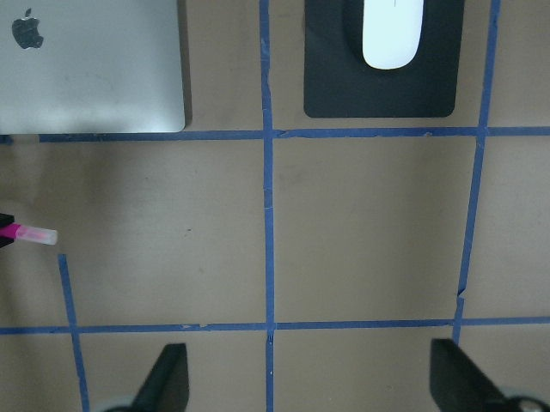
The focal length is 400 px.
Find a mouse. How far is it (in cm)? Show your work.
Location: (390, 23)
Endpoints: (355, 35), (420, 35)
Size in the image = 420 - 355 = 65 px
Real size ~ 6.5 cm
Distance from the camera = focal length * real size / size in the image = 400 * 6.5 / 65 = 40.0 cm
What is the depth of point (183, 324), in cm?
50.3
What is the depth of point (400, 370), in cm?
52.7
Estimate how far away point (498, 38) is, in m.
0.419
